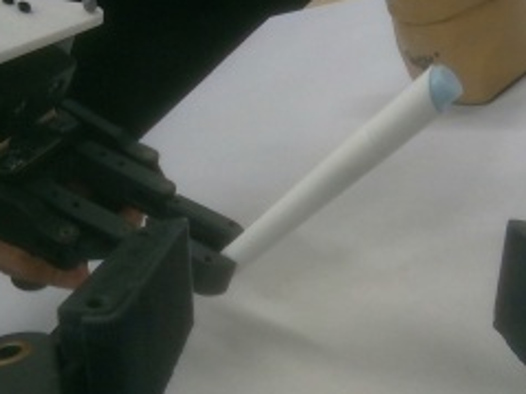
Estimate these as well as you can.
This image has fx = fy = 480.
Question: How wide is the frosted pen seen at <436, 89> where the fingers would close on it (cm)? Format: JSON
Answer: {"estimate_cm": 1.2}

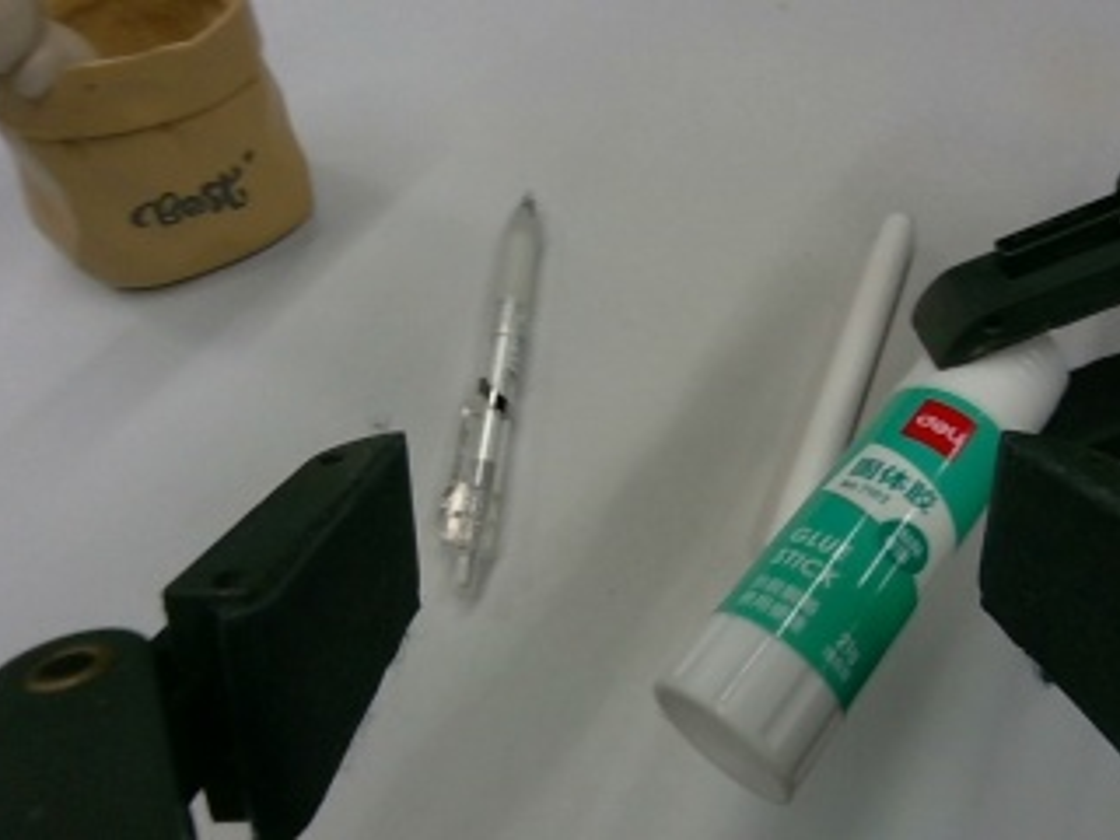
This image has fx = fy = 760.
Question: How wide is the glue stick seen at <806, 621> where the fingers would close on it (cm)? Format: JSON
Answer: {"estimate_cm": 2.1}

